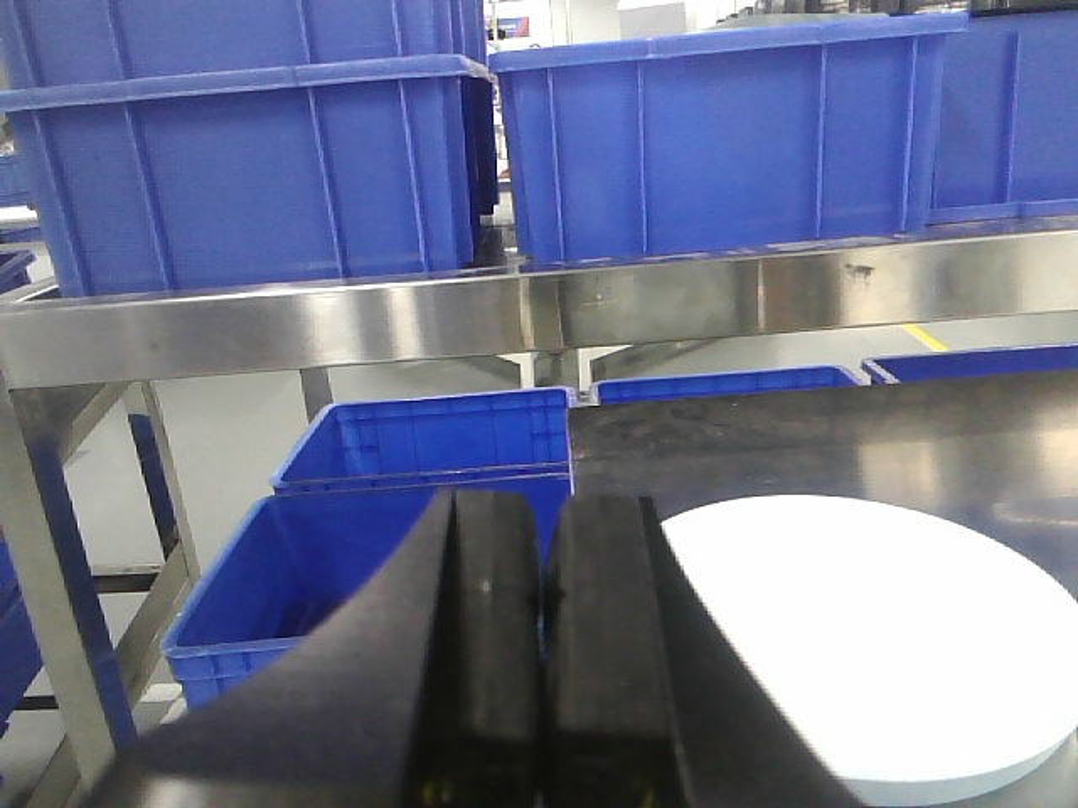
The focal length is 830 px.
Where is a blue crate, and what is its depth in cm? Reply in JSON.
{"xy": [709, 142], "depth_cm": 64.4}
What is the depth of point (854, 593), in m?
0.378
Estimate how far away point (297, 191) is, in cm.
65.2
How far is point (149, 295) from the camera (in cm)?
65.6
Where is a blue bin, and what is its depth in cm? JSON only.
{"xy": [305, 551], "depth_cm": 117.9}
